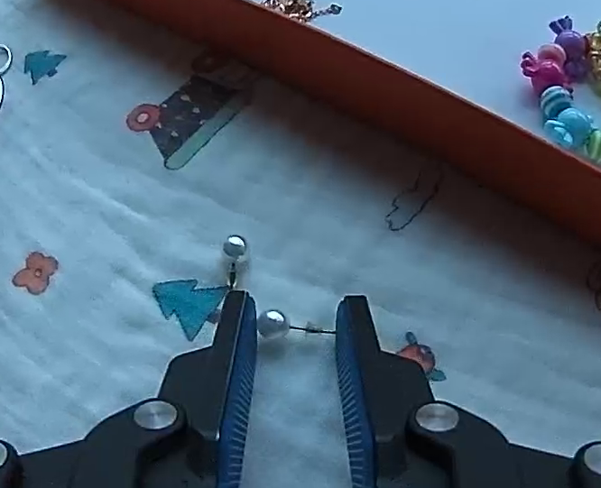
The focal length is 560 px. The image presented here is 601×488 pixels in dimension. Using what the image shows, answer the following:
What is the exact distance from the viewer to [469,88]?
16.5 cm

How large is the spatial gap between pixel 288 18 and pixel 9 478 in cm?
12.5

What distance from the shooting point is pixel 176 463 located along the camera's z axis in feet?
0.249

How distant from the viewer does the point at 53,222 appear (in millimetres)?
149

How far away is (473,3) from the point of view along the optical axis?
18.3cm

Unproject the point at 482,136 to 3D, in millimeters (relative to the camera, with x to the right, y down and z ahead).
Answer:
(46, -26, 132)

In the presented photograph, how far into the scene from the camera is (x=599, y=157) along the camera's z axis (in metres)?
0.145

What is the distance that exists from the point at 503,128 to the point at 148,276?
0.097 m

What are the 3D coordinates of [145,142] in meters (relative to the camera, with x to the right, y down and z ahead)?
(-0.047, -0.030, 0.160)

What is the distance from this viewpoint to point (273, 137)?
6.29 inches

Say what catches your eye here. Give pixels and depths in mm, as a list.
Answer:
- pearl stud (272, 324): 132 mm

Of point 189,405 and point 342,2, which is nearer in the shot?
point 189,405

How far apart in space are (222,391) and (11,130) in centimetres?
12.8

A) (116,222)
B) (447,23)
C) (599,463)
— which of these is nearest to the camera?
(599,463)

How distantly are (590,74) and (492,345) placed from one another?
0.102 meters

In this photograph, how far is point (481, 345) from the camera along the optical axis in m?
0.131

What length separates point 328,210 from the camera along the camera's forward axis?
14.9 cm

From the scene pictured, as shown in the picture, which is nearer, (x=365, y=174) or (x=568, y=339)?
(x=568, y=339)
